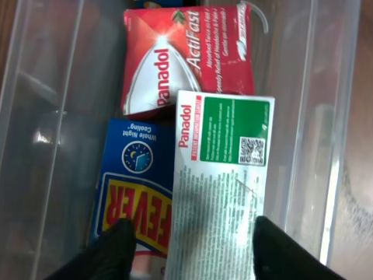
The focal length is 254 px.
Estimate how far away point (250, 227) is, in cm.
12.0
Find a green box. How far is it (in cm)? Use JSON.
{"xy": [221, 179], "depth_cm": 12.3}
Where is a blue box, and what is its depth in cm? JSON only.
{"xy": [127, 194], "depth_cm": 16.1}
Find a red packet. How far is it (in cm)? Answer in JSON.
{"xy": [179, 63], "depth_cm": 15.2}
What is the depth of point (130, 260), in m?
0.091
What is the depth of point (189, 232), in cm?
12.4
